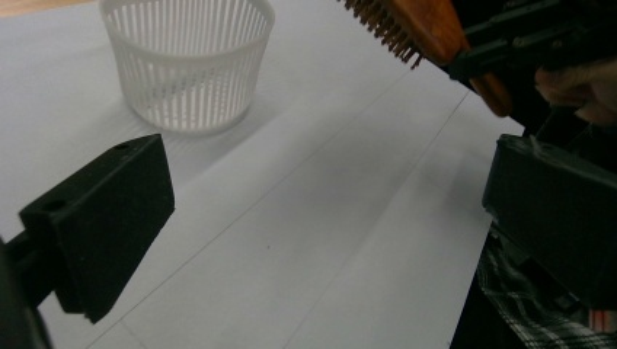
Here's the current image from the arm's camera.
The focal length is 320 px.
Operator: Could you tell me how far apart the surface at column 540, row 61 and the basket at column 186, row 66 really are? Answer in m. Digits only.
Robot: 0.259
